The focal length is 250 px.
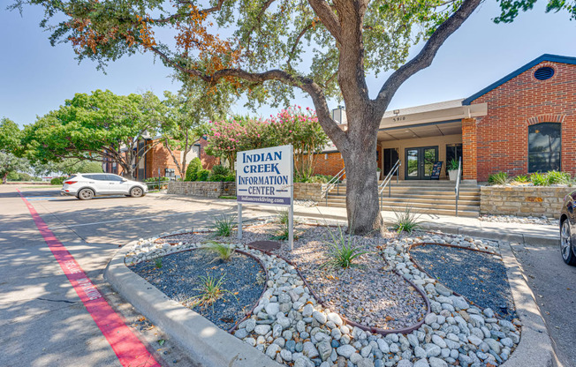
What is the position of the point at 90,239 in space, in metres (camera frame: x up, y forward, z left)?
(-1.26, 5.66, 4.44)

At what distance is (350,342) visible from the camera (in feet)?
6.58

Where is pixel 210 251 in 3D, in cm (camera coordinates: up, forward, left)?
(-107, 393, 121)

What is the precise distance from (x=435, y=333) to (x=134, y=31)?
8277mm

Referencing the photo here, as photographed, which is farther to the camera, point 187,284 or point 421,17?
point 421,17

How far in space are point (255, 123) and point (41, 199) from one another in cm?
1325

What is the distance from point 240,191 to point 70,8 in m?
5.71

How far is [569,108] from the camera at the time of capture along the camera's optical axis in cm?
969

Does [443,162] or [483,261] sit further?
[443,162]

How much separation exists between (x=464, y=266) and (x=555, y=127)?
11.1 metres

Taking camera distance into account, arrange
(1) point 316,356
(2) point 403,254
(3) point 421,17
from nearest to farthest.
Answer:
1. (1) point 316,356
2. (2) point 403,254
3. (3) point 421,17

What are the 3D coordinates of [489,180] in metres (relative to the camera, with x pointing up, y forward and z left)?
(0.13, 10.33, -8.29)

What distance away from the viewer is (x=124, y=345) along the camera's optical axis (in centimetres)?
217

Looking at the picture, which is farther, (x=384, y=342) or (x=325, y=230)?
(x=325, y=230)

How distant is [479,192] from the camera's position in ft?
29.0

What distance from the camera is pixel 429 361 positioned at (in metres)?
1.82

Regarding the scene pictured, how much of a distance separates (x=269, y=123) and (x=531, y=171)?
1183cm

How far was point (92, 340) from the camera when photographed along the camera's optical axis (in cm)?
222

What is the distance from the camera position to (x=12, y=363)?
1.93 m

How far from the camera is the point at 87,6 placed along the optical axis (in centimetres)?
574

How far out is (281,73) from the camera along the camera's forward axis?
232 inches

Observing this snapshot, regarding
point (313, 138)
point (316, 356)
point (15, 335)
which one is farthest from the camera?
point (313, 138)

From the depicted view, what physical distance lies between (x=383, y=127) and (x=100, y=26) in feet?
36.0
